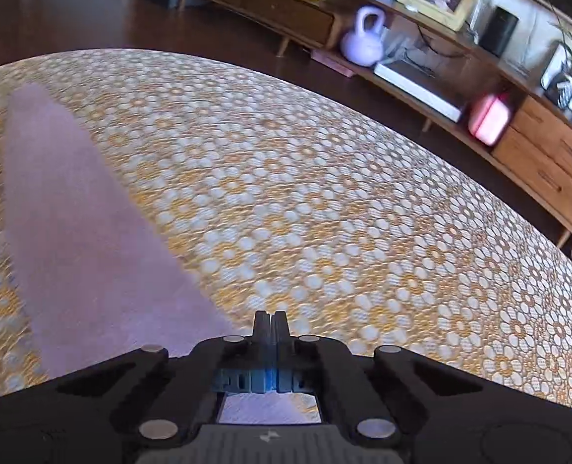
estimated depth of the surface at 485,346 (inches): 9.8
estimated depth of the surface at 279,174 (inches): 12.4
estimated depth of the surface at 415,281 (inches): 10.8
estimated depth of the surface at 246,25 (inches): 73.3
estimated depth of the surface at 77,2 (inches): 70.8
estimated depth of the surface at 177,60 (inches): 16.8
